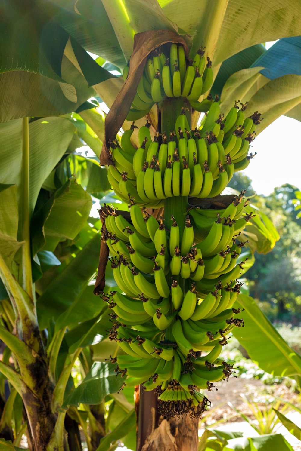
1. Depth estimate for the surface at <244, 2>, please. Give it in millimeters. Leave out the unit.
1666
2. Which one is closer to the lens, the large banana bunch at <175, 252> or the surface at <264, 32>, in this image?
large banana bunch at <175, 252>
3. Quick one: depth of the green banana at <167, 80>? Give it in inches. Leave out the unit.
58.6
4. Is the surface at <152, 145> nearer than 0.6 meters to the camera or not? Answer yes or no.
no
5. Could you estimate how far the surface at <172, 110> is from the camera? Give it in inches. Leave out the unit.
61.3
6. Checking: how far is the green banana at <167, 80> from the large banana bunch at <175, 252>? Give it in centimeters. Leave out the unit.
55.8
